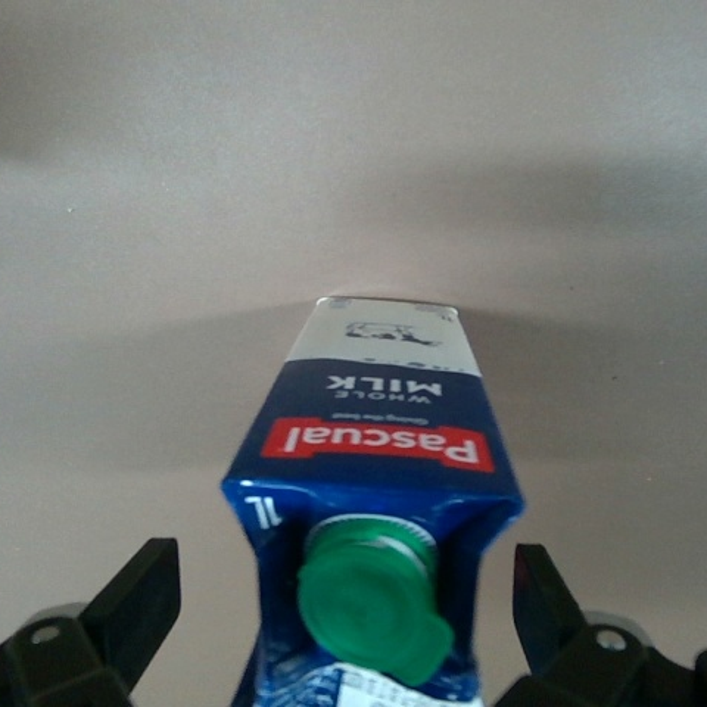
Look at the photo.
For a two-finger grasp, how wide is the green cap at [370, 567]?
It's about 29 millimeters across.
depth from camera for the green cap at [370, 567]
About 115 millimeters.
